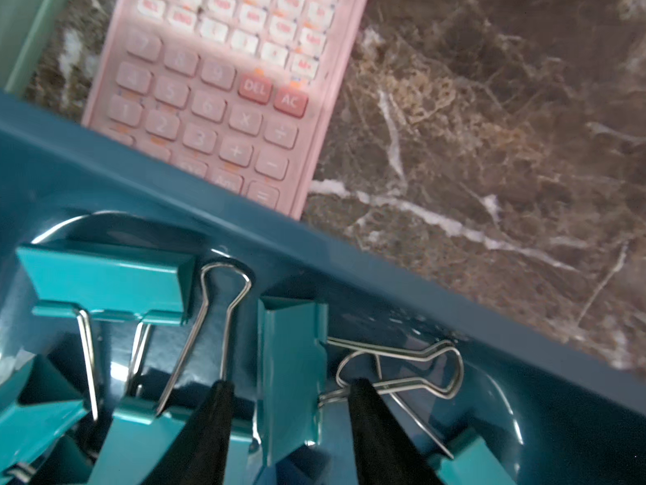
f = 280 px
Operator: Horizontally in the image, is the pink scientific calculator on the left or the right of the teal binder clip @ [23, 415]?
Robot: right
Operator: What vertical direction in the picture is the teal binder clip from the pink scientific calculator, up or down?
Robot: down
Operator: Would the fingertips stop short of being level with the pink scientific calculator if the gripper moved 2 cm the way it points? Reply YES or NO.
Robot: YES
